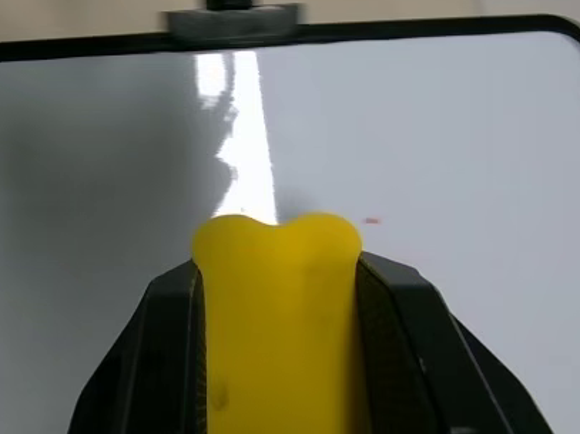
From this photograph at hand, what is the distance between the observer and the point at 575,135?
0.14 metres

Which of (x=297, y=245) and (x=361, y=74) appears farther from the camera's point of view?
(x=361, y=74)

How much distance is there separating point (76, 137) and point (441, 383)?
8.6 centimetres

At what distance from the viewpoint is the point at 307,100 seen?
12.9cm

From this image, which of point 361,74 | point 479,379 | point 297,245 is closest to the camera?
point 479,379

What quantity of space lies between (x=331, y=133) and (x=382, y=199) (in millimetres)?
19

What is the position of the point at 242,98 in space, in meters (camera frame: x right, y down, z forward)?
(-0.011, -0.026, 0.126)

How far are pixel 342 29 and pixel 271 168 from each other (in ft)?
0.13

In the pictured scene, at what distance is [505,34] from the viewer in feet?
0.46

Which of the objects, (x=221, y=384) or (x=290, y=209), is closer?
(x=221, y=384)

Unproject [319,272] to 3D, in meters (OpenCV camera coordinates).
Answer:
(0.005, 0.009, 0.096)

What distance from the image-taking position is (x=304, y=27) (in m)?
0.13

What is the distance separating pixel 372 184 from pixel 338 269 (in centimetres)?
3.5

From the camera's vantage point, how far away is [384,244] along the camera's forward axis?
124 millimetres

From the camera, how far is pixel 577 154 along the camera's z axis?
0.438 ft

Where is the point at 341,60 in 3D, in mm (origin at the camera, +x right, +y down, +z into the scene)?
(12, -36, 132)

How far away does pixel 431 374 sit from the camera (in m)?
0.07

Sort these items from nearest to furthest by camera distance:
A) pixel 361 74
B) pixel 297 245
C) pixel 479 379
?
1. pixel 479 379
2. pixel 297 245
3. pixel 361 74

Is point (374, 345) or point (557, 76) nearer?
point (374, 345)

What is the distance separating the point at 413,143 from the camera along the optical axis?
0.428ft

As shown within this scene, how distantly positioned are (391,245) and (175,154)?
0.165 feet

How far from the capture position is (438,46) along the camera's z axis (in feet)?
0.45

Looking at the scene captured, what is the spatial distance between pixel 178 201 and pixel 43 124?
0.108 ft
